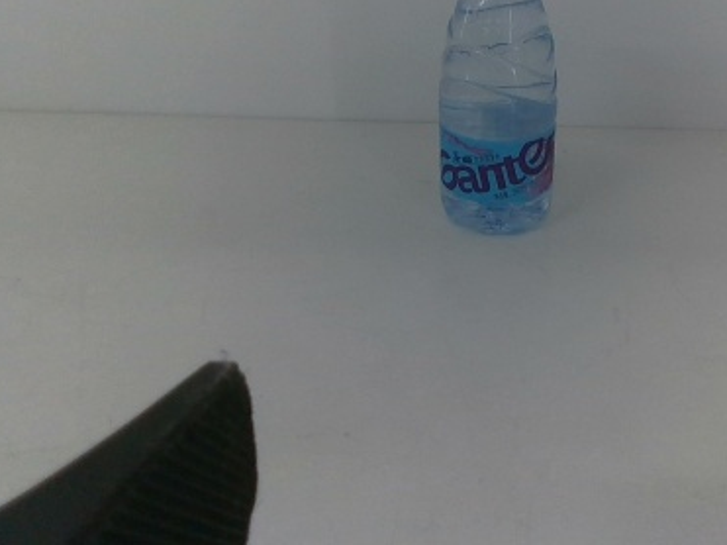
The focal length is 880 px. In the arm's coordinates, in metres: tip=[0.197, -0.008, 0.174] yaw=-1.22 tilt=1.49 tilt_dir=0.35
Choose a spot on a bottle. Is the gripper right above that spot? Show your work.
Bottle: pixel (498, 85)
Where the gripper would land: below the picture
Gap right in the picture: about 0.006 m
Gap up in the picture: about 0.362 m
Picture right, in the arm's axes = (cos(yaw), sin(yaw)) = (cos(-1.22), sin(-1.22)) = (0.344, -0.939)
Picture up, in the arm's axes = (-sin(yaw), cos(yaw)) = (0.939, 0.344)
Move = gap right * picture right + gap up * picture up = 0.006 * (0.344, -0.939) + 0.362 * (0.939, 0.344) = (0.342, 0.119) m
New position = tip + move = (0.197, -0.008) + (0.342, 0.119) = (0.539, 0.111) m
Length of the move = sqrt(0.342^2 + 0.119^2) = 0.362 m
Lined up (within 0.02 m)? 0.362 >= 0.02, so no
